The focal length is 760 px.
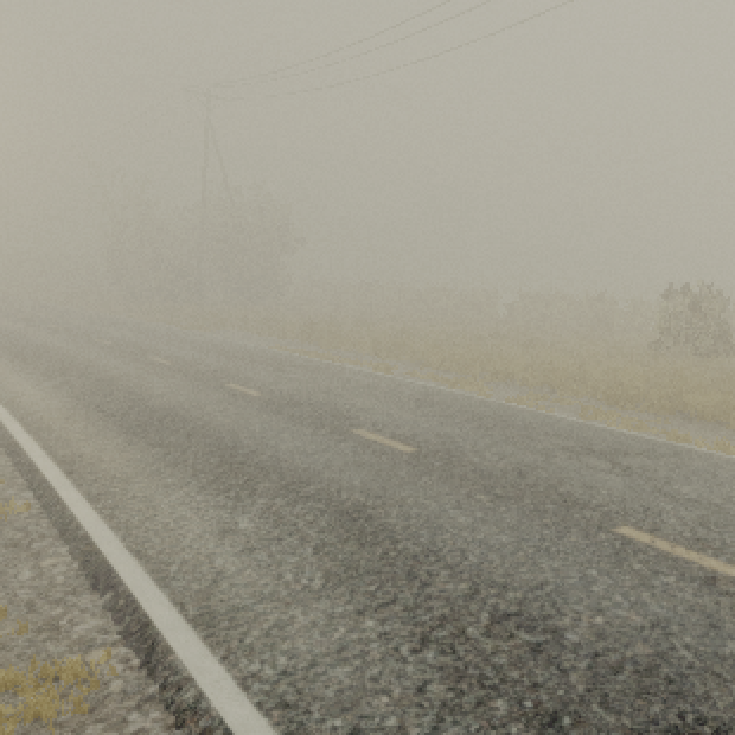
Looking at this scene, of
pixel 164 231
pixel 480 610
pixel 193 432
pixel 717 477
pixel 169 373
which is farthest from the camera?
pixel 164 231

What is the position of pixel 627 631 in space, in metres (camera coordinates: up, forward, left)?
(-1.73, 4.74, -1.70)

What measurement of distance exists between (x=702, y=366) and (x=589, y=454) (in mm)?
9401

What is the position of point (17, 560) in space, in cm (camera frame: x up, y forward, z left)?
(-168, 731, 292)

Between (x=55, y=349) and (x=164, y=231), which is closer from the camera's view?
(x=55, y=349)

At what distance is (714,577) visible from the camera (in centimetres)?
544

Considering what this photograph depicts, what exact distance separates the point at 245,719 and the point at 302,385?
1087 centimetres

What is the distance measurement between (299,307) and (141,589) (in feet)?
107

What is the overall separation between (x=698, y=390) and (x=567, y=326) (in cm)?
1715

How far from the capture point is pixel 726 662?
4.28 metres

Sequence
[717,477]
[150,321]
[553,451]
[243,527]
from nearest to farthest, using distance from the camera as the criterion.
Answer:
[243,527]
[717,477]
[553,451]
[150,321]

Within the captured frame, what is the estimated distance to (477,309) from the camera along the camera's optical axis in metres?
34.8

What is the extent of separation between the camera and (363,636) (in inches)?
199

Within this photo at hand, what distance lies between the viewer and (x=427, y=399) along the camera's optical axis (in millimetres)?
13632

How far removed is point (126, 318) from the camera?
33.5 meters

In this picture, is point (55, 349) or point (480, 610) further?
point (55, 349)

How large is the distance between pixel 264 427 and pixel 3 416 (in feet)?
14.8

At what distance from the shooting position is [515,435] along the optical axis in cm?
1055

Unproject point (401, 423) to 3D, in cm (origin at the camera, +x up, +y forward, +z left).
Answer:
(-84, 1139, -58)

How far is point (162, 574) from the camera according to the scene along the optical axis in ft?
21.0

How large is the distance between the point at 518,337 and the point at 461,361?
5.65 metres

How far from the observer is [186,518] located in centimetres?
765

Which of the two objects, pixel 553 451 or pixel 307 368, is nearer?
pixel 553 451
